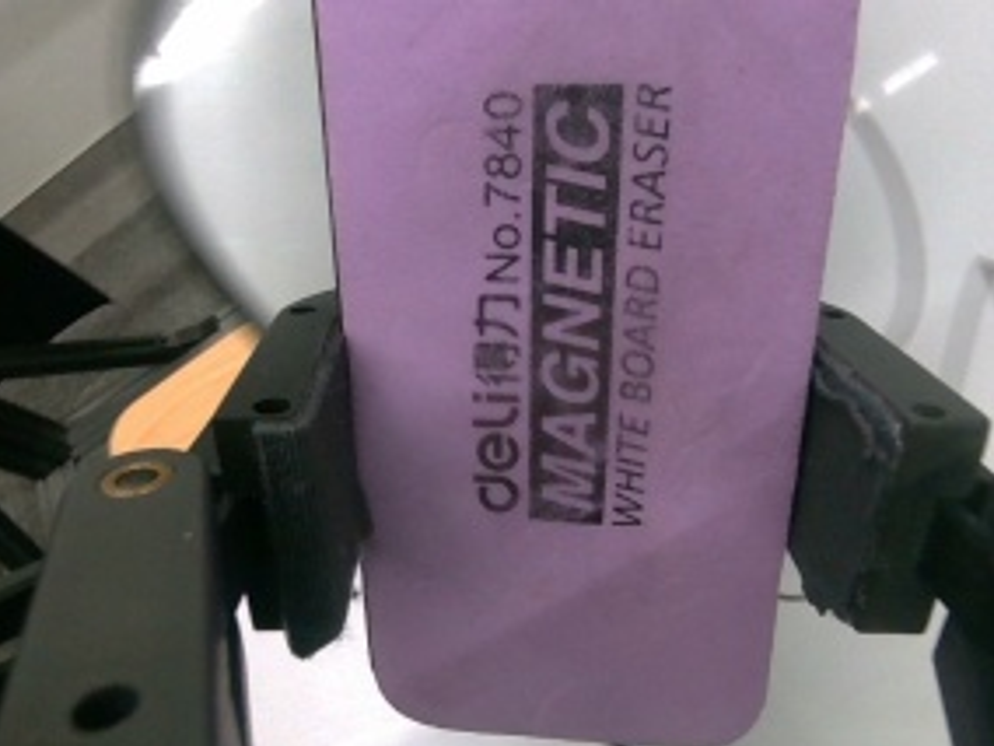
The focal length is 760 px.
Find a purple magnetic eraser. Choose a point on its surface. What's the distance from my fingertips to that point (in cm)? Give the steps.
Where the fingertips would meet: pixel (545, 387), depth ≈ 10.8 cm
Purple magnetic eraser: pixel (586, 148), depth ≈ 8.6 cm
Forward = object depth − fingertip depth = 8.6 − 10.8 = -2.2 cm
Right of the fingertips ≈ 0.4 cm
Down from the fingertips ≈ -2.6 cm
Total distance = √(forward² + right² + down²) = √((-2.2)² + 0.4² + (-2.6)²) = 3.4 cm
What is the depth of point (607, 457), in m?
0.098
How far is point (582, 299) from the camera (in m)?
0.092
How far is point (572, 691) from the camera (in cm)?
10.9
